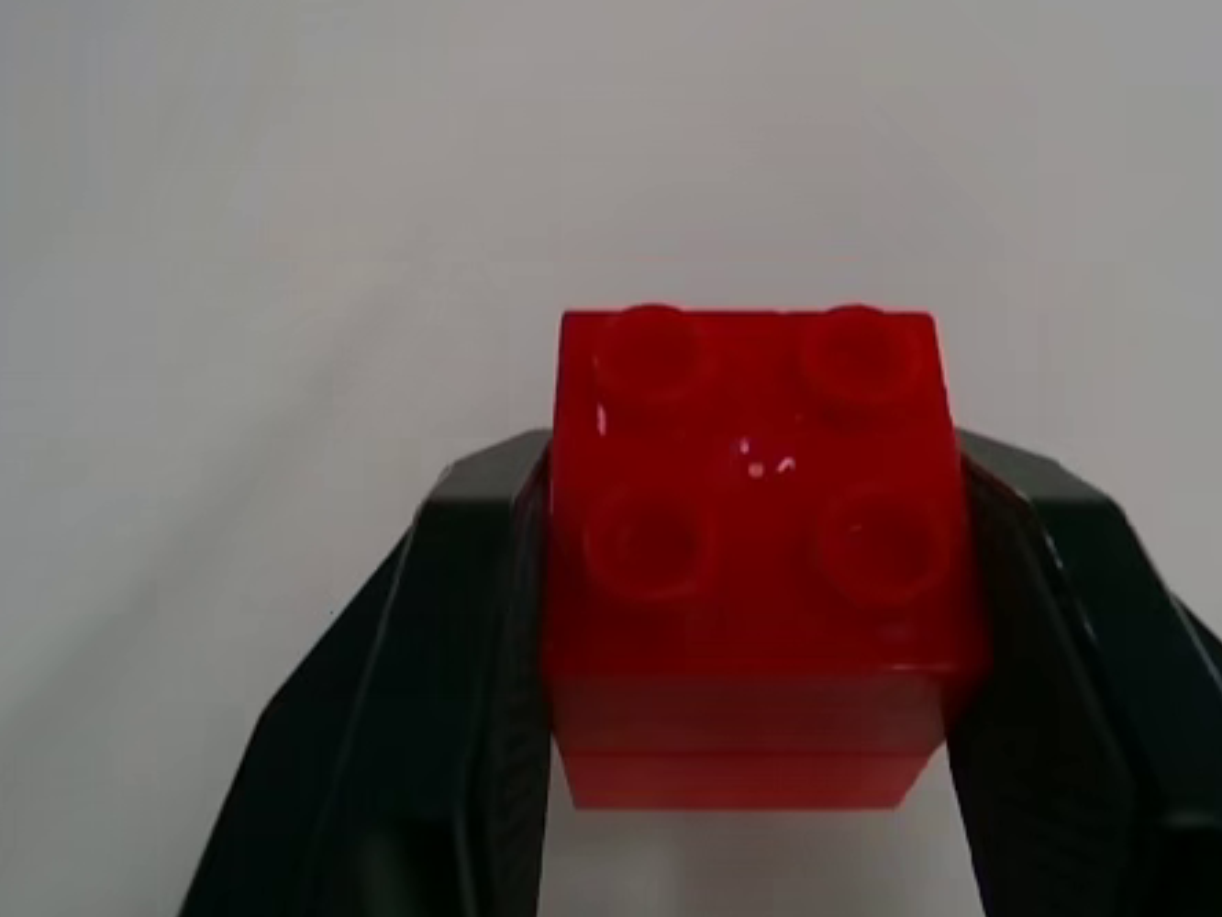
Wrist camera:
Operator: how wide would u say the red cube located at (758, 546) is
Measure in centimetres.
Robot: Approx. 3 centimetres
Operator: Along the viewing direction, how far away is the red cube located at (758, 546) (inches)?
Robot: Approx. 3 inches
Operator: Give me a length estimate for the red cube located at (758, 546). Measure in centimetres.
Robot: Approx. 4 centimetres
